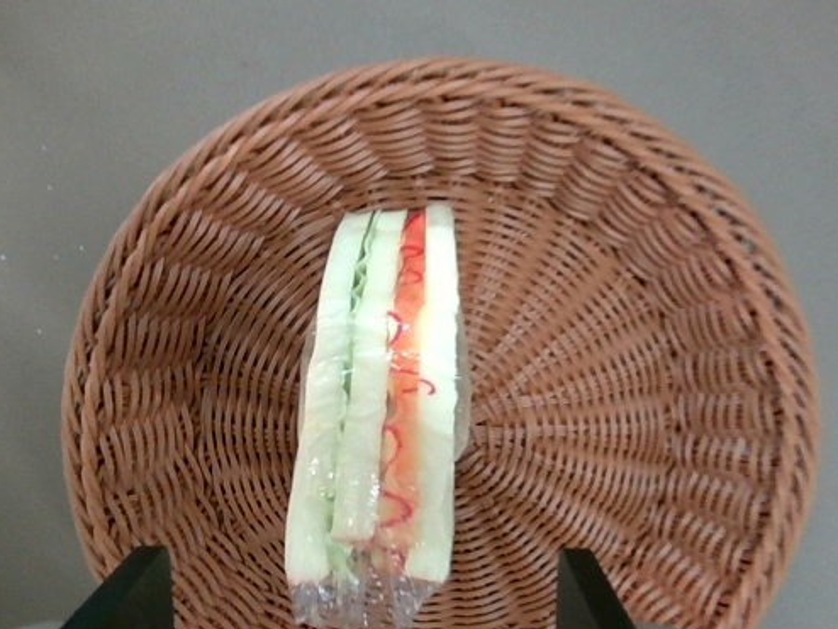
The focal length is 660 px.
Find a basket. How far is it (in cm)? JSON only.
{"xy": [645, 411], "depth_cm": 29.6}
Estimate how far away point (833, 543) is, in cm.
32.1
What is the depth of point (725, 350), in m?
0.27
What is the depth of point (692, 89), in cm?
29.1
